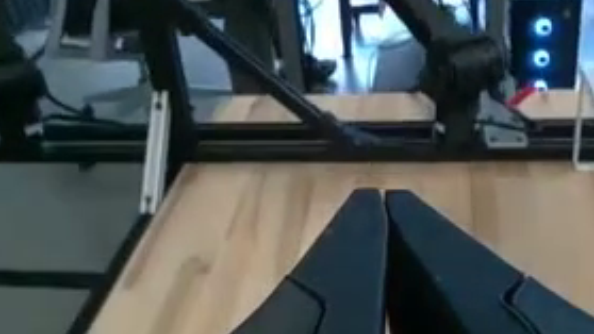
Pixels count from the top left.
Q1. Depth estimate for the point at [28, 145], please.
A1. approximately 0.986 metres

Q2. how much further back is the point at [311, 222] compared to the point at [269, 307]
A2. approximately 0.729 metres

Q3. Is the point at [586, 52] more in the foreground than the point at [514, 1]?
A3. no

